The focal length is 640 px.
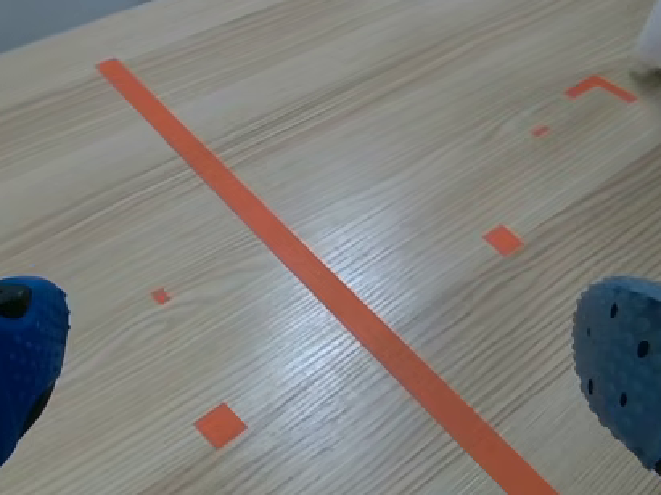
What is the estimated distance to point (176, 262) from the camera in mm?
381

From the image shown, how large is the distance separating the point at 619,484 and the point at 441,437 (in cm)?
8.7

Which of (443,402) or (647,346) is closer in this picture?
(647,346)

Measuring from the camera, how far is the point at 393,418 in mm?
326

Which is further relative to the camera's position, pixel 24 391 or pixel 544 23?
pixel 544 23

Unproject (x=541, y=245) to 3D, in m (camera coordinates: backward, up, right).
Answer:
(-0.414, 0.001, 0.132)

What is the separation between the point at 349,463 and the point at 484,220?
0.192 metres

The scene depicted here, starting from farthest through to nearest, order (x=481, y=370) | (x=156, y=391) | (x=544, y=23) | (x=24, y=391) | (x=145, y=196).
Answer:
(x=544, y=23) → (x=145, y=196) → (x=481, y=370) → (x=156, y=391) → (x=24, y=391)

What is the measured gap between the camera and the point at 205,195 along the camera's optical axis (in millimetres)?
420

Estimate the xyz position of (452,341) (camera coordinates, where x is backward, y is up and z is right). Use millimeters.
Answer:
(-360, -53, 68)

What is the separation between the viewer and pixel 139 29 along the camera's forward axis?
21.52 inches

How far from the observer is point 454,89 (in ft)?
1.698

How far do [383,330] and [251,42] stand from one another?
0.990ft

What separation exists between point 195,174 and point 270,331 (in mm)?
139

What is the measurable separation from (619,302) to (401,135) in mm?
382

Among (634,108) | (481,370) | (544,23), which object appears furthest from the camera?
(544,23)

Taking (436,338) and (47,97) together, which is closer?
(436,338)

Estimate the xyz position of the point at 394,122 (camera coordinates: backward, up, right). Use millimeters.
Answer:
(-484, 93, 47)

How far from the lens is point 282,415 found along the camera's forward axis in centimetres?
32.2

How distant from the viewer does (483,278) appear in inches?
15.44

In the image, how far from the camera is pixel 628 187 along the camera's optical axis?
45.6 cm

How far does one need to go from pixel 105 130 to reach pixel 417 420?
30.2 cm

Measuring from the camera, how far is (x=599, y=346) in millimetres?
108
